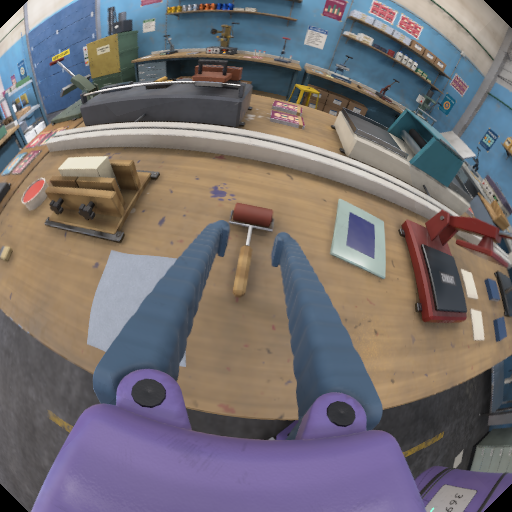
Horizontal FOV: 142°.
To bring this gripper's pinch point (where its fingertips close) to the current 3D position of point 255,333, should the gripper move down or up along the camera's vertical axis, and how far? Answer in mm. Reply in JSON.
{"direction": "down", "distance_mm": 152}

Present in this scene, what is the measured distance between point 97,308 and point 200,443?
0.402 metres

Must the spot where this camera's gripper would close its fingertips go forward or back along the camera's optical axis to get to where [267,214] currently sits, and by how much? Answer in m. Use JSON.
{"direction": "forward", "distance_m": 0.116}

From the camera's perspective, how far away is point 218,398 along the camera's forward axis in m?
0.273

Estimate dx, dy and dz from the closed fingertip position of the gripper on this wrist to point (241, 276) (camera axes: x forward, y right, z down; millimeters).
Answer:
(52, -17, 55)

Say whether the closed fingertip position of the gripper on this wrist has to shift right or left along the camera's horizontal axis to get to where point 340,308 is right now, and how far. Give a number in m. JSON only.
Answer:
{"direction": "right", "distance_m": 0.178}

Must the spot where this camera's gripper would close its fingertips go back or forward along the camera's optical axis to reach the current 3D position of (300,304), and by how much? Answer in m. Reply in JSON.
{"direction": "back", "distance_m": 0.178}

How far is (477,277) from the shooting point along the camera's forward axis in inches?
21.31

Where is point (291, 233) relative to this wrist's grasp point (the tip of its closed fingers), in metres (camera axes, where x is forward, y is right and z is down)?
(0.150, 0.087, -0.031)

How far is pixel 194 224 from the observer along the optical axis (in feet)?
1.389

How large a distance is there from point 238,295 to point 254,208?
0.183 meters

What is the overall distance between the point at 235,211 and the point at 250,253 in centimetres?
9.6

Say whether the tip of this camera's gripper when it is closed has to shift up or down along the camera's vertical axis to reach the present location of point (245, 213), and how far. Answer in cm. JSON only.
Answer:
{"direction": "up", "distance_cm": 6.7}

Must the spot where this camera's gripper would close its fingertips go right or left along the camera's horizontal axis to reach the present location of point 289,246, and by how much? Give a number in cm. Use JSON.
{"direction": "right", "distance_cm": 5.0}

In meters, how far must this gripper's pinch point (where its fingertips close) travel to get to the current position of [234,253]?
0.110

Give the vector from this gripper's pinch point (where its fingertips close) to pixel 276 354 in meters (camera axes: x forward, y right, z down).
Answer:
(0.021, 0.043, 0.187)

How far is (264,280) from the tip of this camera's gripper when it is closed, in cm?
11.0

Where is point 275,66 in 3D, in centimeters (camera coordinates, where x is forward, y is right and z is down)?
(197.0, 26.7, -259.1)

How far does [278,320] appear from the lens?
0.354 meters

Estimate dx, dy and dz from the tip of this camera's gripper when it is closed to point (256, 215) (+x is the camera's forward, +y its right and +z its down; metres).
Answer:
(0.114, 0.009, -0.063)
